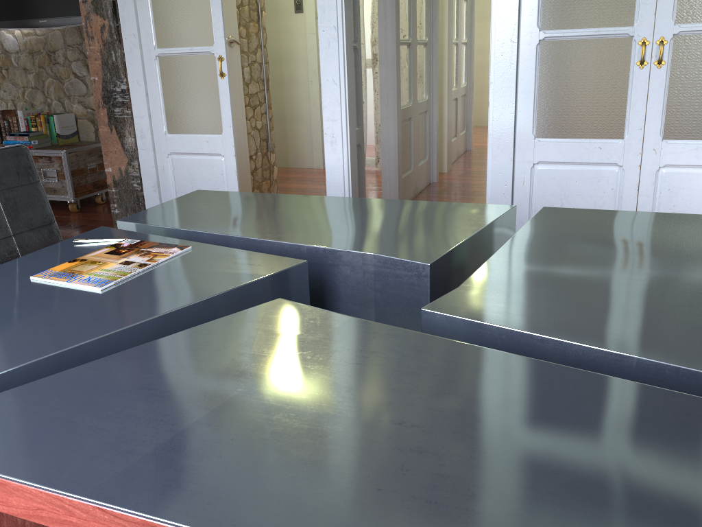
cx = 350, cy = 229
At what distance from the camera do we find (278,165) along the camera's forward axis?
6.35 m

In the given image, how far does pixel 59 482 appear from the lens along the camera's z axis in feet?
2.34

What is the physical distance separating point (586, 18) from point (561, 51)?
6.2 inches

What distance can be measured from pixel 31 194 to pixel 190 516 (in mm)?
1335

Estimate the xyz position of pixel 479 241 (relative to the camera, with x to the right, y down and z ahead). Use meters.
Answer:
(0.35, 0.03, 1.64)

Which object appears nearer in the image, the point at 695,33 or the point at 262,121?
the point at 695,33

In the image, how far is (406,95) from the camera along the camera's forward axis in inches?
224

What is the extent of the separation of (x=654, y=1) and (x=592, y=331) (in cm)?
187

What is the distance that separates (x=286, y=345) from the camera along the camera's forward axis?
3.38 feet

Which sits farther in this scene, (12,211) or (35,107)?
(35,107)

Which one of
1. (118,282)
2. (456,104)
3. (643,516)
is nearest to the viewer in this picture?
(643,516)

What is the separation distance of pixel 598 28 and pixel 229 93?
69.6 inches

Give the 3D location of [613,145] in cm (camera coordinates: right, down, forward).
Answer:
(111, -35, 256)

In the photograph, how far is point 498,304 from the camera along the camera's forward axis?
45.6 inches

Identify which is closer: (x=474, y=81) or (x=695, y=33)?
(x=695, y=33)

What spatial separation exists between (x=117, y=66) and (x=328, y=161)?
1.34 meters

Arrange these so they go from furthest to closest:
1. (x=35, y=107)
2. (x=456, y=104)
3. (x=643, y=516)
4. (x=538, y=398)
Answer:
1. (x=456, y=104)
2. (x=35, y=107)
3. (x=538, y=398)
4. (x=643, y=516)

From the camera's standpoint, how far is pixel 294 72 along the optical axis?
5997 mm

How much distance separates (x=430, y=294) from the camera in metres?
1.41

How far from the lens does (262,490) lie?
689 millimetres

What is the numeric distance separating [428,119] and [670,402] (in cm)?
443

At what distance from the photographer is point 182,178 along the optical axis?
3392 mm

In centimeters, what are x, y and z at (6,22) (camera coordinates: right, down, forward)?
(-276, -166, 486)
